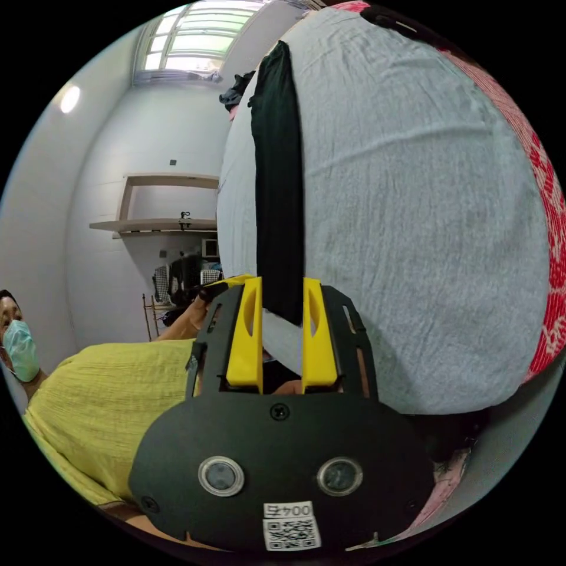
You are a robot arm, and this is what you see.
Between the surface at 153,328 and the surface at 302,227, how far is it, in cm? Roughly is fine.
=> Looks like 299cm.
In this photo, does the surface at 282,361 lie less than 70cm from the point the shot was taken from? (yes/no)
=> Yes
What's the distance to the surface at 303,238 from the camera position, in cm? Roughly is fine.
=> It's 24cm away.
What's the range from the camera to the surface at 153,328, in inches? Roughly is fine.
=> About 85in from the camera.
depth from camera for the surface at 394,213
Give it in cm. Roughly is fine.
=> Roughly 12cm.
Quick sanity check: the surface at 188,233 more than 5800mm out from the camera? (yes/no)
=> No
